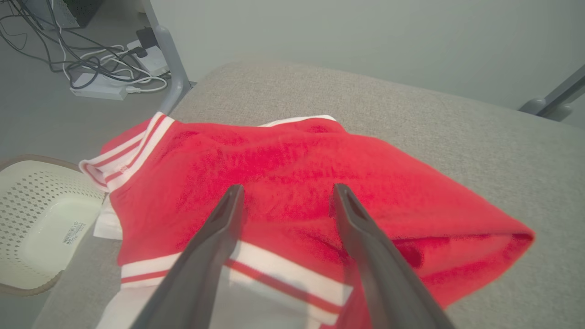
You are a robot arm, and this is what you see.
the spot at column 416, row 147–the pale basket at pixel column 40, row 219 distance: 28.0 inches.
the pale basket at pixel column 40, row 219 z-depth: 17.7 inches.
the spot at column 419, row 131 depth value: 10.2 inches.
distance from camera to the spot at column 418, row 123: 10.6 inches.
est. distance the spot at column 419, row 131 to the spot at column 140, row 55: 34.3 inches.
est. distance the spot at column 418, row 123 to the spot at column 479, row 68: 13.8 inches.
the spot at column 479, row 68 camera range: 18.4 inches.
